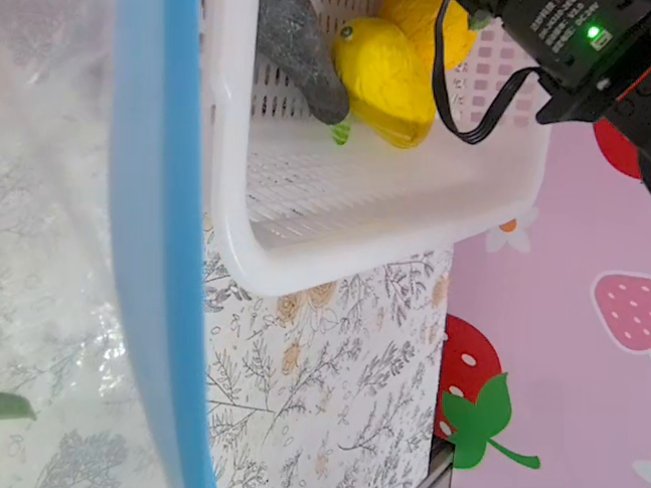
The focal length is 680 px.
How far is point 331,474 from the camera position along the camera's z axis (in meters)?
0.545

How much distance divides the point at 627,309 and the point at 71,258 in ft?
1.810

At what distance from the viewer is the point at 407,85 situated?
40.1 centimetres

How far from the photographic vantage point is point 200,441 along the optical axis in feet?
0.283

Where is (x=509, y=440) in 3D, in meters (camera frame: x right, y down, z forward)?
(0.180, 0.185, 0.760)

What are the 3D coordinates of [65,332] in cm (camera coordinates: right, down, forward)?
(-11.6, 3.6, 28.6)

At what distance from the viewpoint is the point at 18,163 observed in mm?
247

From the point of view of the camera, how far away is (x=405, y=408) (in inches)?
25.72

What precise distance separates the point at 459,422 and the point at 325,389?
31.8 cm

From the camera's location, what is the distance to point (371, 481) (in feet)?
2.019

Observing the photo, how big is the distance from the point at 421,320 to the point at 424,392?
0.260 ft

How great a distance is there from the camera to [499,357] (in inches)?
29.51

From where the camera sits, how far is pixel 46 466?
0.958 ft

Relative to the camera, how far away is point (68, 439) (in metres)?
0.301

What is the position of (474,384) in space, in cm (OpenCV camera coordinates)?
(14.8, 13.6, 76.9)
